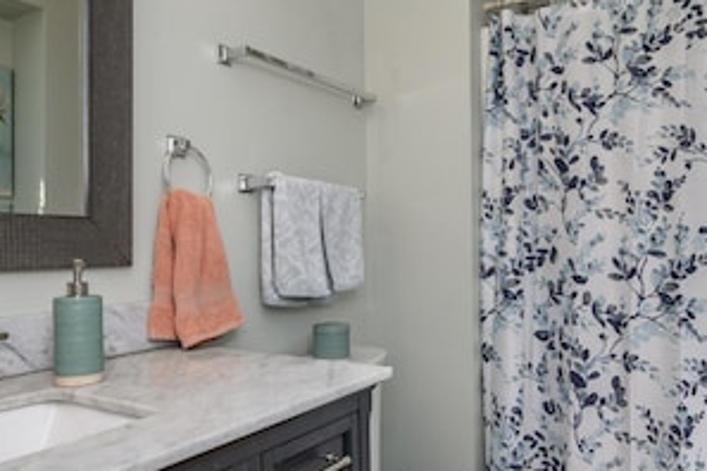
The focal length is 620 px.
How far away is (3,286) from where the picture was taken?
1.11 meters

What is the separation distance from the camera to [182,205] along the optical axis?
4.53ft

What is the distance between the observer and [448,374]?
6.44 feet

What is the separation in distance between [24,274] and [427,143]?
1289 mm

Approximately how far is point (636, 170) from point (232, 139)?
3.69 feet

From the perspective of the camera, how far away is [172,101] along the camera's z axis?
145cm

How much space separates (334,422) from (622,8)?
145cm

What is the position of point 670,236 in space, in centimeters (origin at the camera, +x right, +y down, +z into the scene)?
(88, 1, 169)

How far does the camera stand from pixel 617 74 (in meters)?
1.78

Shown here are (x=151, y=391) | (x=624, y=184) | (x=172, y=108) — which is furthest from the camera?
(x=624, y=184)

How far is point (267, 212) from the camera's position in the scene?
1628 mm

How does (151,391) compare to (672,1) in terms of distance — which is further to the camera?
(672,1)

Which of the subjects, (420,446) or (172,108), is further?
(420,446)

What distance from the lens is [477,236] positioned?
6.43ft

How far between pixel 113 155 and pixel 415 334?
113 centimetres

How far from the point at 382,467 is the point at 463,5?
1518 millimetres

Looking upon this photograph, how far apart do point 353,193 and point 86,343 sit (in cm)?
97

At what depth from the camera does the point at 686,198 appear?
1.67m

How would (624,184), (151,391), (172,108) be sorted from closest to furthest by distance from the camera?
1. (151,391)
2. (172,108)
3. (624,184)

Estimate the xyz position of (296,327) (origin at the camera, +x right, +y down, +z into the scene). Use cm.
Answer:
(-17, 27, 182)

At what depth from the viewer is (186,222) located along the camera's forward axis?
137 centimetres

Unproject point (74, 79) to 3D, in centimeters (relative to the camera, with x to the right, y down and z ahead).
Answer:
(-55, -31, 124)
